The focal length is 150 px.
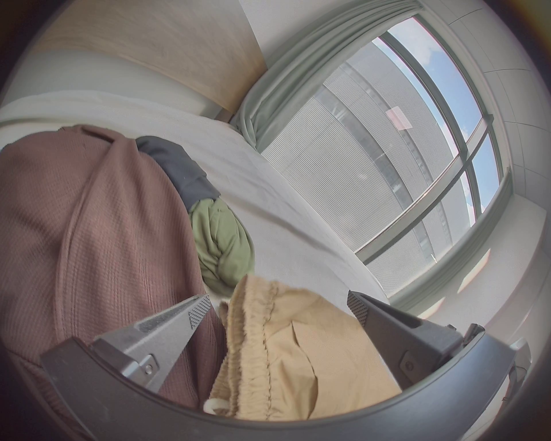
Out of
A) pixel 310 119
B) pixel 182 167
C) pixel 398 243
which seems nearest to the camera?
pixel 182 167

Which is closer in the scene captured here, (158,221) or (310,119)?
(158,221)

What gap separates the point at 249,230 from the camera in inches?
11.29

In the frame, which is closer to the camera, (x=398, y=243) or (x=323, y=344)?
(x=323, y=344)

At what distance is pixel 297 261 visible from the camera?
341 mm

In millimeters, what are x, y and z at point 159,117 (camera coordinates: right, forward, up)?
(-308, 279, 273)

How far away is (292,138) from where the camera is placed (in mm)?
1035

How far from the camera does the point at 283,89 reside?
73.6 centimetres

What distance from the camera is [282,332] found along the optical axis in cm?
13.0

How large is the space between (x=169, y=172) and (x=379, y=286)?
154.8 centimetres

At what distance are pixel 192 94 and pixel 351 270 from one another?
1.190m

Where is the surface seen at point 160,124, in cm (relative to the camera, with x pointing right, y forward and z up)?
(-28.5, 27.0, 24.0)

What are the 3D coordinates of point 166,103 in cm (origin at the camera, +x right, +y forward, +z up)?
(-47.7, 44.9, 51.3)

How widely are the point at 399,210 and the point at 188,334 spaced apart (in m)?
1.609

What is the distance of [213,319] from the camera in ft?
0.349

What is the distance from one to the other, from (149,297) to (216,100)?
36.21 inches

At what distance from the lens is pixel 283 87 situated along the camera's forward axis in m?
0.727

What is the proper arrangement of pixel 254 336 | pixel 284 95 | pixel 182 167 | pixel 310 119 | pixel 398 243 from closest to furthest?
pixel 254 336
pixel 182 167
pixel 284 95
pixel 310 119
pixel 398 243

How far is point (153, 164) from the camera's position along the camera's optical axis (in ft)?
0.424

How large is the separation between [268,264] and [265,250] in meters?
0.032

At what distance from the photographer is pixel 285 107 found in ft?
2.645

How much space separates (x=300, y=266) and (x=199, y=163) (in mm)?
327

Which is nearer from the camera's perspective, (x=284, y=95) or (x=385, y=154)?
(x=284, y=95)
